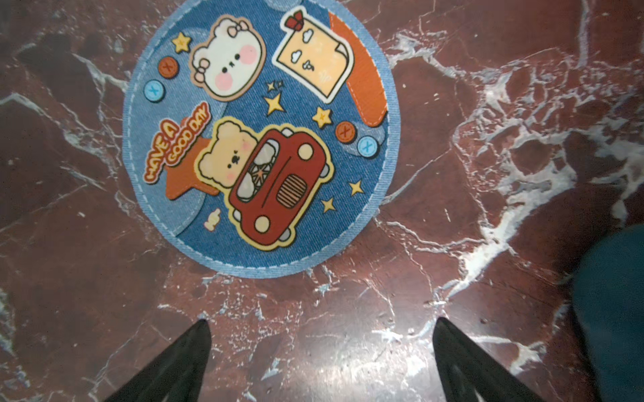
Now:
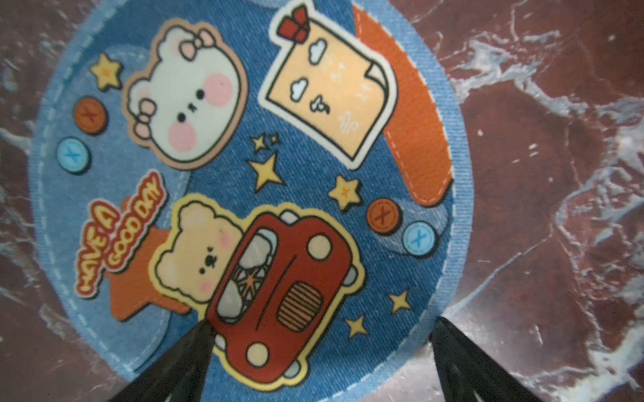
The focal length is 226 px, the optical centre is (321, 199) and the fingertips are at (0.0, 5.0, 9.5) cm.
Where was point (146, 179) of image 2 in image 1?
[198, 106]
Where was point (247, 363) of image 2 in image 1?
[254, 230]
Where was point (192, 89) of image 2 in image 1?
[232, 53]
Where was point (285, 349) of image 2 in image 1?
[281, 221]
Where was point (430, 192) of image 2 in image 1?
[374, 118]
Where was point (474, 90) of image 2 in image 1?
[399, 61]
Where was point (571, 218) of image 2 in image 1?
[462, 139]
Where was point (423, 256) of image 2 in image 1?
[370, 157]
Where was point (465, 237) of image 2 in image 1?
[396, 146]
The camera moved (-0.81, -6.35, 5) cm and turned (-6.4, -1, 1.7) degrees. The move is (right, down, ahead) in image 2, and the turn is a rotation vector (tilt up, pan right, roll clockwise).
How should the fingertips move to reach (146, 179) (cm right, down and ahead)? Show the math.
In image 1: (198, 106)
Lens distortion: small
With the camera's turn undone = (198, 106) rotated by (6.4, 1, -1.7) degrees = (193, 80)
Parallax in y = 80 - 179 = -99 px
Pixels from centre = 80 - 199 = -119 px
Depth = (focal length * move down - pixels from centre * move ahead) / parallax = (226 * (-6.35) - (-119) * 5) / (-99) = (-1435.1 - (-595)) / (-99) = -840.1 / (-99) = 8.5 cm
Right of the camera = (x - centre x) * depth / focal length = (146 - 321) * 8.5 / 226 = -6.6 cm
Down from the camera = (y - centre y) * depth / focal length = (179 - 199) * 8.5 / 226 = -0.8 cm
From the fingertips = (right, down, depth) - fingertips = (-6.6, -0.8, 8.5) - (0.0, 5.0, 9.5) = (-6.6, -5.8, -1.0) cm
Between the fingers? no
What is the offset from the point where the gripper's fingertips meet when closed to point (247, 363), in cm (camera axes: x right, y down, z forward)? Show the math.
In image 1: (254, 230)
Lens distortion: small
With the camera's turn undone = (254, 230) rotated by (6.4, 1, -1.7) degrees = (259, 206)
Parallax in y = 206 - 363 = -157 px
Pixels from centre = 206 - 199 = 7 px
Depth = (focal length * move down - pixels from centre * move ahead) / parallax = (226 * (-6.35) - 7 * 5) / (-157) = (-1435.1 - 35) / (-157) = -1470.1 / (-157) = 9.4 cm
Right of the camera ≈ -3.1 cm
Down from the camera ≈ 6.4 cm
From the fingertips = (right, down, depth) - fingertips = (-3.1, 6.4, 9.4) - (0.0, 5.0, 9.5) = (-3.1, 1.4, -0.1) cm
Between the fingers? maybe
